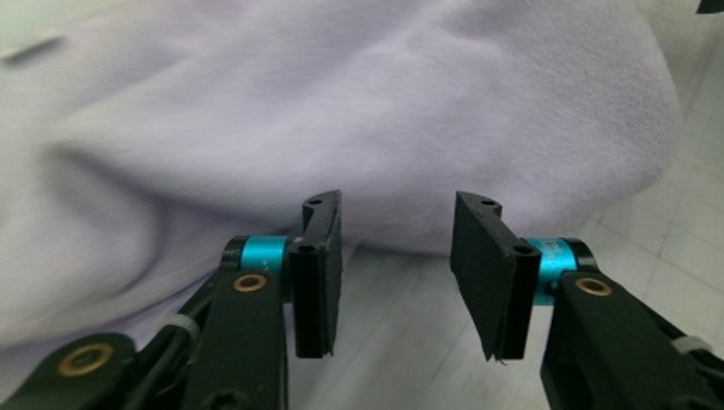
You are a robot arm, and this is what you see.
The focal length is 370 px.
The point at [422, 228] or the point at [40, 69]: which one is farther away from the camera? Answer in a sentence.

Comparing the point at [40, 69] and the point at [422, 228], the more distant object is the point at [40, 69].

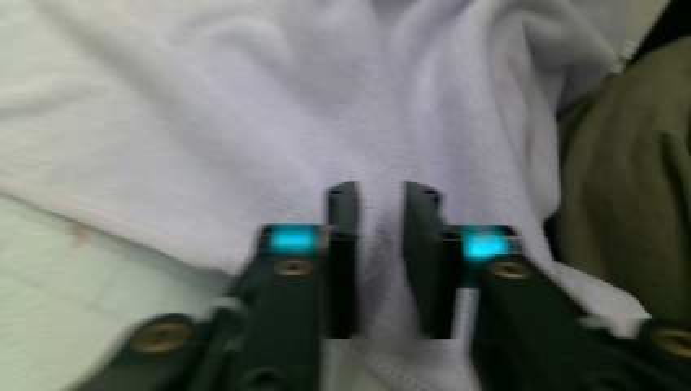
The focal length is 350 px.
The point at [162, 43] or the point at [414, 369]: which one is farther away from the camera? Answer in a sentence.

Comparing the point at [414, 369] and the point at [162, 43], the more distant object is the point at [162, 43].

